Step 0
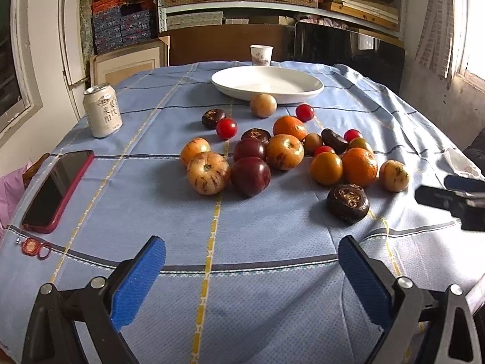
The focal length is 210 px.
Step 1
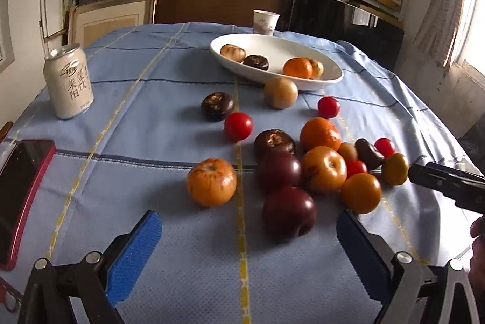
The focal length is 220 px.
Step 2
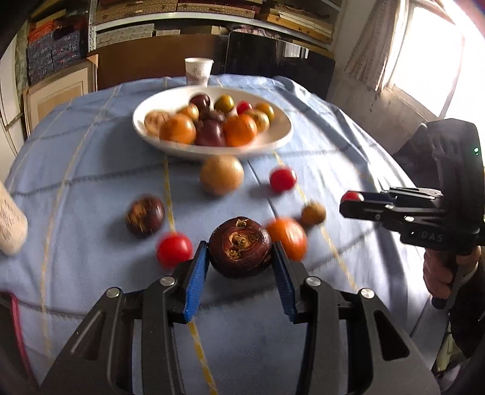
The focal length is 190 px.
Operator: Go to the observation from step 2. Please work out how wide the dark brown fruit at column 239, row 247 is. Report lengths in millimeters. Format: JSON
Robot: {"estimate_mm": 39}
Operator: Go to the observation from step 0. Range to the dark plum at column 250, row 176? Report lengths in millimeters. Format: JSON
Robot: {"estimate_mm": 204}
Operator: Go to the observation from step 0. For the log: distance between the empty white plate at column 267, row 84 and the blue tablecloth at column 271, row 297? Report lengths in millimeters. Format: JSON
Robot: {"estimate_mm": 494}
